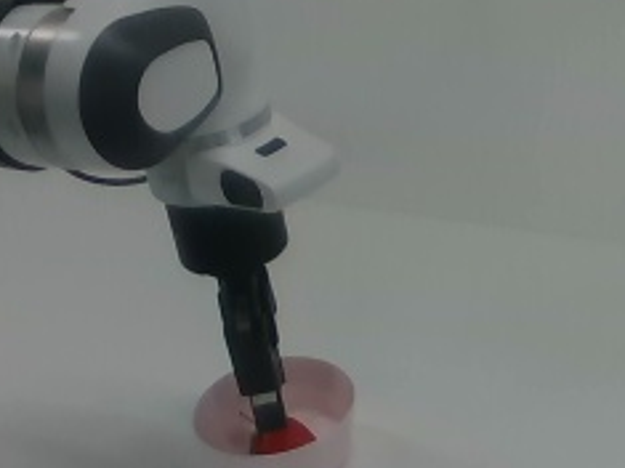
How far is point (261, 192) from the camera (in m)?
0.985
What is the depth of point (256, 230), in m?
1.045
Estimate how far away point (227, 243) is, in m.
1.040
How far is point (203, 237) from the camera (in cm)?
104.0
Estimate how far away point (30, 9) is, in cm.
93.9
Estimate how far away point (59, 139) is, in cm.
91.4
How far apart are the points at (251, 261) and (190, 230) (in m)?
0.044
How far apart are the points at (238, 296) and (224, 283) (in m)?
0.014
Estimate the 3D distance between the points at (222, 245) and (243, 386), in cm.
9.5
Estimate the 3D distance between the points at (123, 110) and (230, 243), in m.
0.160
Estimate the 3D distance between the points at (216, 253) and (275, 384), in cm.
9.5
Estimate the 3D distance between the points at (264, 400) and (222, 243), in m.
0.120
